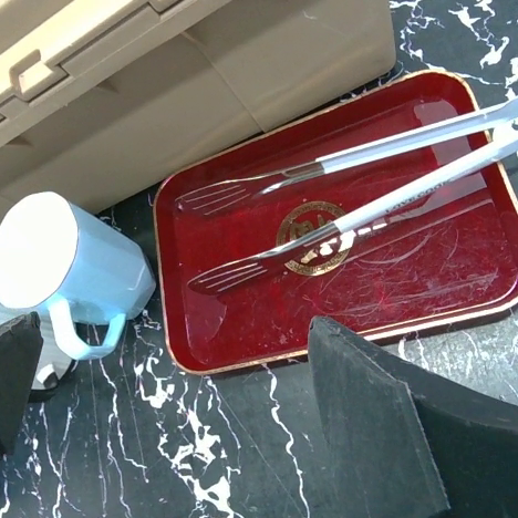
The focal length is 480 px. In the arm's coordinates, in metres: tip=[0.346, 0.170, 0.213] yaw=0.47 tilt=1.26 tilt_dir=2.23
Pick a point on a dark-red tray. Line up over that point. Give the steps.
Dark-red tray: pixel (441, 270)
Spot straight below the gripper: (338, 382)
Error right in the image ≈ 0.071 m
Error up in the image ≈ 0.063 m
Image right, in the arm's axes = (cos(yaw), sin(yaw)) = (cos(0.47), sin(0.47)) = (0.892, 0.453)
Image up, in the arm's axes = (-sin(yaw), cos(yaw)) = (-0.453, 0.892)
Move = error right · image right + error up · image up = 0.071 · (0.892, 0.453) + 0.063 · (-0.453, 0.892) = (0.035, 0.088) m
Target = tip + move = (0.346, 0.170) + (0.035, 0.088) = (0.381, 0.258) m
Length of the move = √(0.035² + 0.088²) = 0.095 m
Lined up to begin with (within 0.02 m)? 0.095 ≥ 0.02, so no
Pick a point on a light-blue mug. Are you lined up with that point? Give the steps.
Light-blue mug: pixel (69, 268)
Spot straight below the gripper: (338, 382)
Error right in the image ≈ -0.129 m
Error up in the image ≈ 0.068 m
Image right, in the arm's axes = (cos(yaw), sin(yaw)) = (cos(0.47), sin(0.47)) = (0.892, 0.453)
Image up, in the arm's axes = (-sin(yaw), cos(yaw)) = (-0.453, 0.892)
Move = error right · image right + error up · image up = -0.129 · (0.892, 0.453) + 0.068 · (-0.453, 0.892) = (-0.146, 0.002) m
Target = tip + move = (0.346, 0.170) + (-0.146, 0.002) = (0.200, 0.172) m
Length of the move = √((-0.146)² + 0.002²) = 0.146 m
Lined up (within 0.02 m)? 0.146 ≥ 0.02, so no
